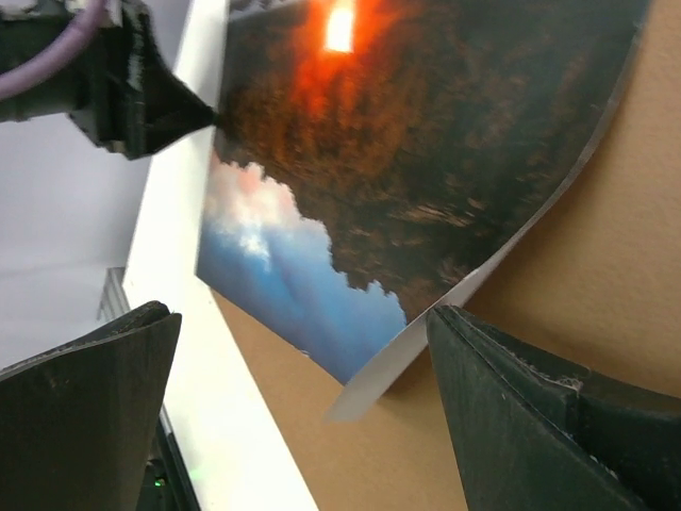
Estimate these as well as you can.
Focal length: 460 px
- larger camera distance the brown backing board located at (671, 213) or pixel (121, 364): brown backing board located at (671, 213)
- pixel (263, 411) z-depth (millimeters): 305
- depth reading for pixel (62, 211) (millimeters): 502
